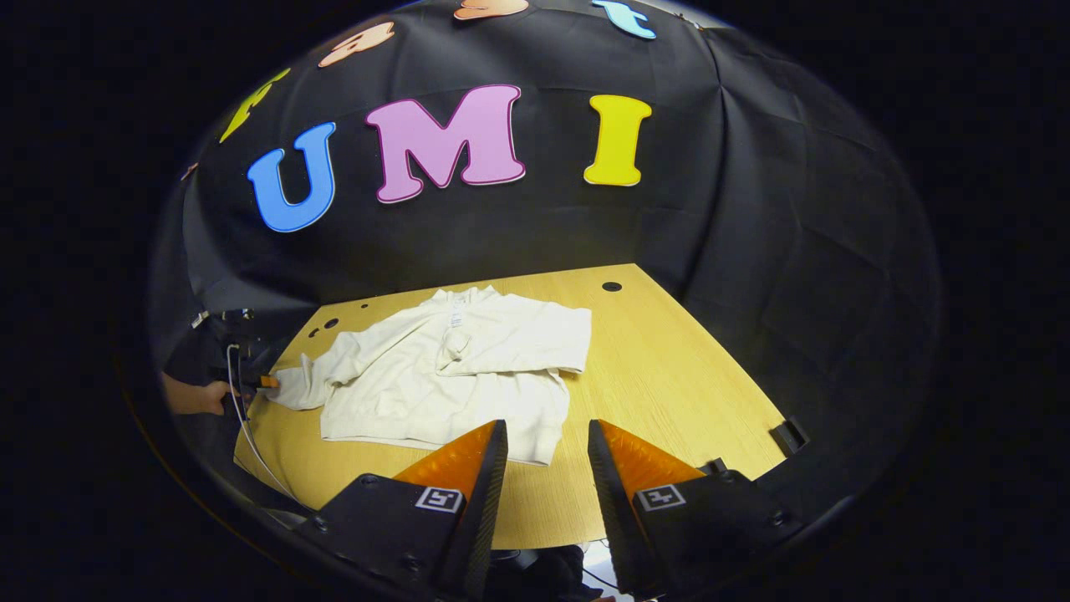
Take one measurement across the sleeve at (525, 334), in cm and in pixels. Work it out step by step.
Real span: about 30.5 cm
Endpoints: (446, 336), (590, 333)
Apparent span = sqrt((590 - 446)^2 + (336 - 333)^2) = 144 px
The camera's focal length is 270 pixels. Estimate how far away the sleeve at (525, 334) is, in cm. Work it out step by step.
Distance = focal length * real span / apparent span = 270 * 30.5 / 144 = 57.2 cm
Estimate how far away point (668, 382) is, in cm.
41.9
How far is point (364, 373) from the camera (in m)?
0.470
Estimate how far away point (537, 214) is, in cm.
66.9
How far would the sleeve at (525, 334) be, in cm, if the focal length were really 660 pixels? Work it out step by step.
Distance = focal length * real span / apparent span = 660 * 30.5 / 144 = 139.8 cm
